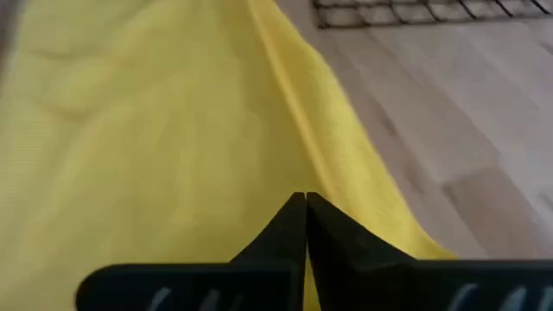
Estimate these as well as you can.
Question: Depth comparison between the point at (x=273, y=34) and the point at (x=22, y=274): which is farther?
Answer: point at (x=273, y=34)

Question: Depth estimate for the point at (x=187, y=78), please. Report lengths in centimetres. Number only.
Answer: 18.0

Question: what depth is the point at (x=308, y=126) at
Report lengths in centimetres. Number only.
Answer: 15.6

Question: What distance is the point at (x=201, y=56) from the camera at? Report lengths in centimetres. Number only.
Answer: 18.8

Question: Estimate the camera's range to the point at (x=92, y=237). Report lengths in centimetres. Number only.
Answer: 13.3

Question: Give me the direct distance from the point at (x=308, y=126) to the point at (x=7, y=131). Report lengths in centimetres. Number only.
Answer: 17.0

